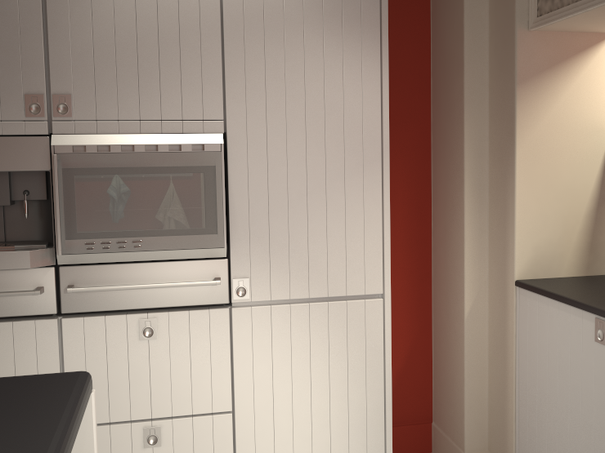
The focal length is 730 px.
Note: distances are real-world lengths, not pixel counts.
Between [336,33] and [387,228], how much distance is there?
798 millimetres

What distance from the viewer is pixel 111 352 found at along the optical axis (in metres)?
2.77

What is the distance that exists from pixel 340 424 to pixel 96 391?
0.96 meters

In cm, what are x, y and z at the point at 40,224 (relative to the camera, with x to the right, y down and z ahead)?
(-102, -1, 289)

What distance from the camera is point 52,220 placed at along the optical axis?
8.86ft

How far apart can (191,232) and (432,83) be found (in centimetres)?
158

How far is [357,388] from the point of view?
9.71 feet

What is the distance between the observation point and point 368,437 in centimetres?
299

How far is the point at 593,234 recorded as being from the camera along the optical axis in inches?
123

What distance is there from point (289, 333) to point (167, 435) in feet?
2.00

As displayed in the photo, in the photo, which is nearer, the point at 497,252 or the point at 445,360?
the point at 497,252

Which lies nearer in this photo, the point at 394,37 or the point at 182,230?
the point at 182,230

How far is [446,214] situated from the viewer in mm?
3517

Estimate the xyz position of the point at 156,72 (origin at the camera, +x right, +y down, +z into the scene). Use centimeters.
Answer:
(-54, -57, 271)

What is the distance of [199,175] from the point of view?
2.75m

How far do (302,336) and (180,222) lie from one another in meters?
0.66

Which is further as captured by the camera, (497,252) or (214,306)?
(497,252)

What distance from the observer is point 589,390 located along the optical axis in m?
2.55

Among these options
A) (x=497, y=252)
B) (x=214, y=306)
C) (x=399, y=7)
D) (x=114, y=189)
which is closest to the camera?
(x=114, y=189)

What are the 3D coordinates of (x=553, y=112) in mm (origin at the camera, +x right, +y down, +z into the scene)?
(1072, -490, 3046)

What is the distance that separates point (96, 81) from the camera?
2675 mm

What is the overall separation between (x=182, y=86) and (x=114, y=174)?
41cm

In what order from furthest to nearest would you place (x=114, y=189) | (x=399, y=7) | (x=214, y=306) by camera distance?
(x=399, y=7), (x=214, y=306), (x=114, y=189)
